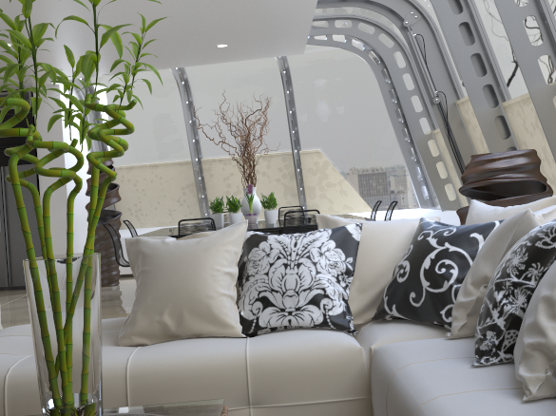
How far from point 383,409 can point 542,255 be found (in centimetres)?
77

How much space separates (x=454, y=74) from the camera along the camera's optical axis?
8.73 metres

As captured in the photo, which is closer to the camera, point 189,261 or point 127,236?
point 189,261

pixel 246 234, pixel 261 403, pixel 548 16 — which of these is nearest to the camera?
pixel 261 403

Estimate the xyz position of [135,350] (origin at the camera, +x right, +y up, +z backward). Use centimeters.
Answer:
(-57, -58, -345)

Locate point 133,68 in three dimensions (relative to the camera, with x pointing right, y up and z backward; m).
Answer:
(-0.38, 0.37, -2.22)

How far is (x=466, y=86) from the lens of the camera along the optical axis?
738 cm

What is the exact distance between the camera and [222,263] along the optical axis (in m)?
3.69

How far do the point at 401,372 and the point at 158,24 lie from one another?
6.48 metres

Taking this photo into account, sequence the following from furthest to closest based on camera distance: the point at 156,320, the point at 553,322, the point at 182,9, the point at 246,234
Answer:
the point at 182,9 → the point at 246,234 → the point at 156,320 → the point at 553,322

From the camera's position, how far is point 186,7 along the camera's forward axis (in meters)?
7.88

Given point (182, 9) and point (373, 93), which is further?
point (373, 93)

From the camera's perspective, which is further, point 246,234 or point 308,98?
point 308,98

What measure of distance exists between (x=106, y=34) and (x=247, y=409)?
5.26 ft

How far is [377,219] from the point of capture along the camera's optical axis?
1212cm

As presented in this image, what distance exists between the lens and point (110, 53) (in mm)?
9987

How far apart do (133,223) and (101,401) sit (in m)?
11.3

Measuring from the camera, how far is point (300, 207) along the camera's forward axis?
41.3 feet

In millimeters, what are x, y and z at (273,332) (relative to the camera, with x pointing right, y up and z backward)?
(-19, -527, -3590)

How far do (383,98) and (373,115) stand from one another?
0.42 metres

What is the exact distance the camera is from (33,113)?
2.23m

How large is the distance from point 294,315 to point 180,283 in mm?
510

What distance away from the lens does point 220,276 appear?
3.66 meters
